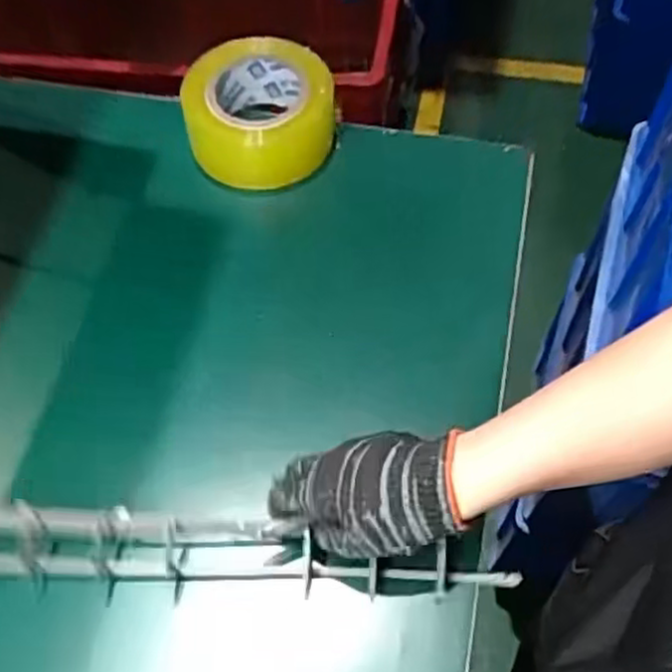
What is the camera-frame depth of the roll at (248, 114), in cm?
66.5
